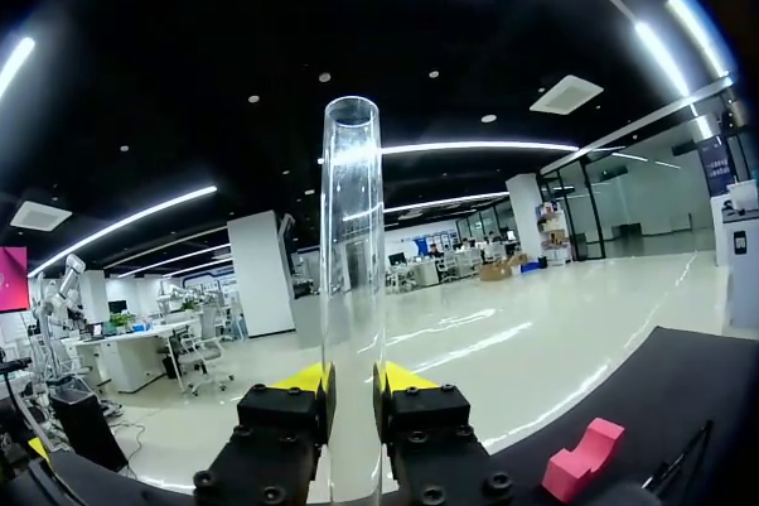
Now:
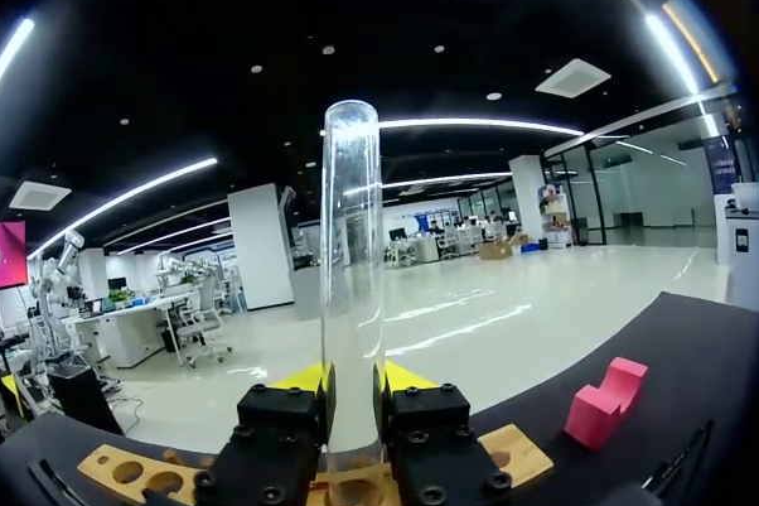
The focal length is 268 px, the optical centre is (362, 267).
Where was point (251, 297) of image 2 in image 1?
[252, 324]
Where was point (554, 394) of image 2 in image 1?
[537, 448]
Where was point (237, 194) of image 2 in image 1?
[237, 221]
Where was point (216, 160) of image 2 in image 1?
[215, 188]
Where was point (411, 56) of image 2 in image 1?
[407, 79]
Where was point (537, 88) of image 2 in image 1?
[531, 108]
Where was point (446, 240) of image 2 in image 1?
[446, 263]
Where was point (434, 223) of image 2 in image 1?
[433, 247]
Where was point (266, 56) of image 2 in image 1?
[264, 79]
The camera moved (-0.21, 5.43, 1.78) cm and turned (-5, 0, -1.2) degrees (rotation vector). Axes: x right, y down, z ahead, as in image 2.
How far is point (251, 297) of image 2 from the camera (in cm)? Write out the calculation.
In image 1: (252, 324)
Lens distortion: too large to triangulate
Depth by eye ≈ 475.8 cm
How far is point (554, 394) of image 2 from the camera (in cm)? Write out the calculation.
In image 1: (537, 448)
Lens distortion: too large to triangulate
Depth by eye ≈ 19.1 cm
